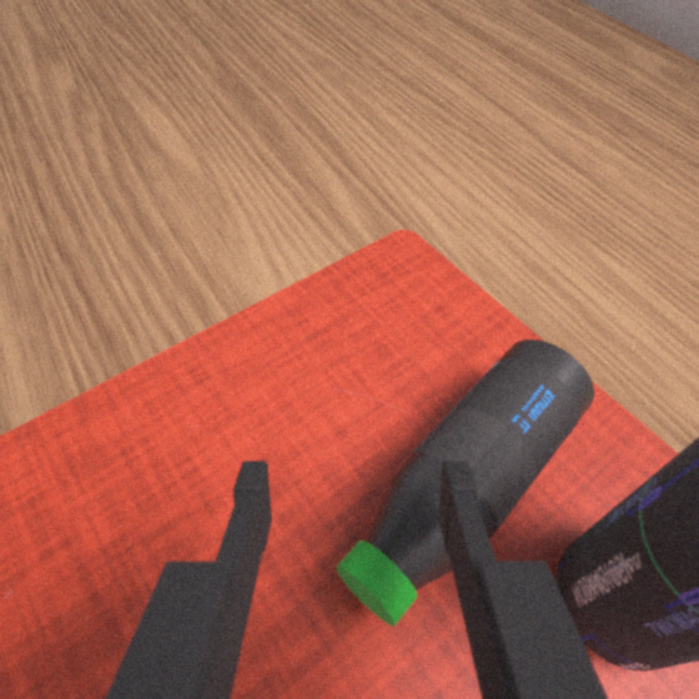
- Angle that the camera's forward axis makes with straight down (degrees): 36 degrees
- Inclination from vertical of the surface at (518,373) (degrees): 68 degrees
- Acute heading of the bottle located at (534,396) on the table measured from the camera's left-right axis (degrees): 47 degrees
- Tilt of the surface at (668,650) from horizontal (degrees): 90 degrees
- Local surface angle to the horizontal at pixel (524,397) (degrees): 1 degree
